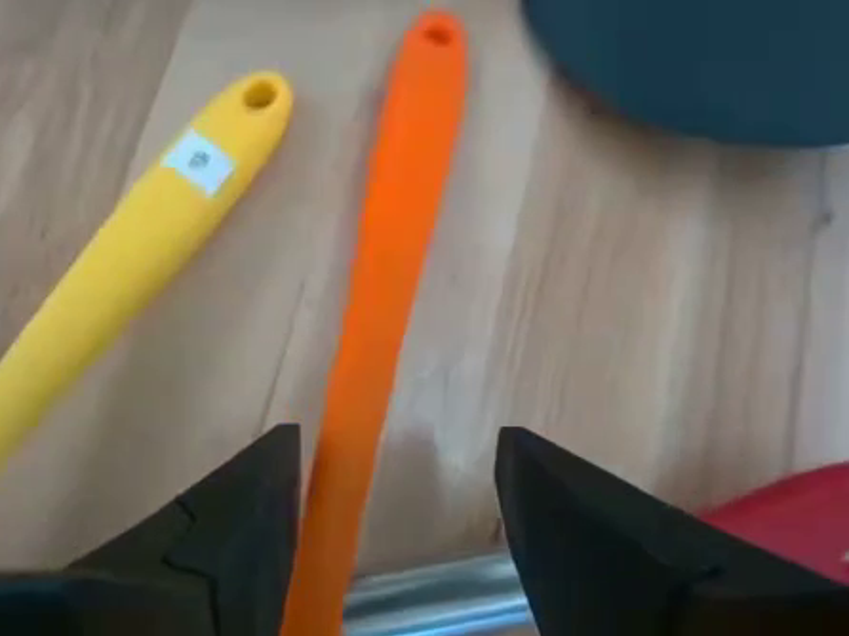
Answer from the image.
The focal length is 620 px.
[request] Check which is nearer my gripper tips — the orange spatula at (372,324) or the yellow spoon at (96,296).
[reply] The orange spatula
